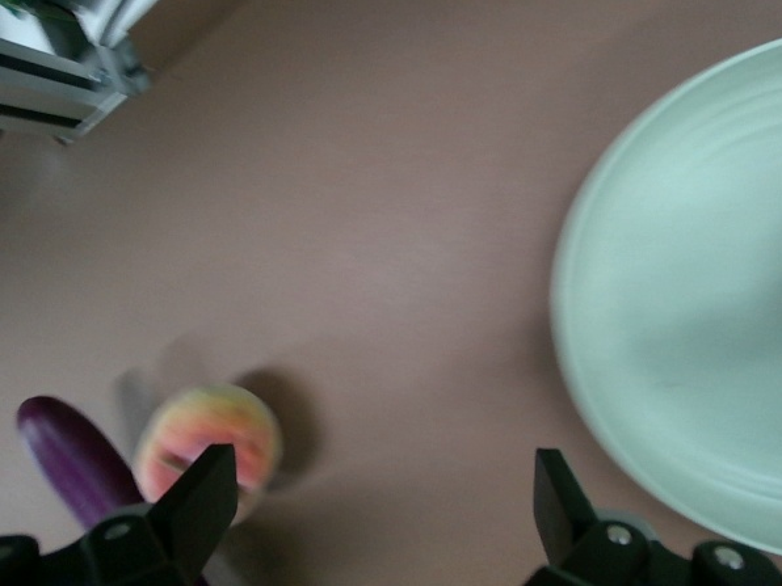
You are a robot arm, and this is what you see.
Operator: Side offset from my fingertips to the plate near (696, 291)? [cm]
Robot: Maybe 14.4 cm right.
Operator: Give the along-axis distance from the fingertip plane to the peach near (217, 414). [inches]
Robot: 4.3 in from the fingertips.
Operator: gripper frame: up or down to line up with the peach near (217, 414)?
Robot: Move down.
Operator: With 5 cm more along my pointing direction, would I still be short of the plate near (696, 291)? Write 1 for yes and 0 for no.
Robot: 1
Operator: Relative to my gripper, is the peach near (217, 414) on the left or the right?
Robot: It's left for the peach near (217, 414).
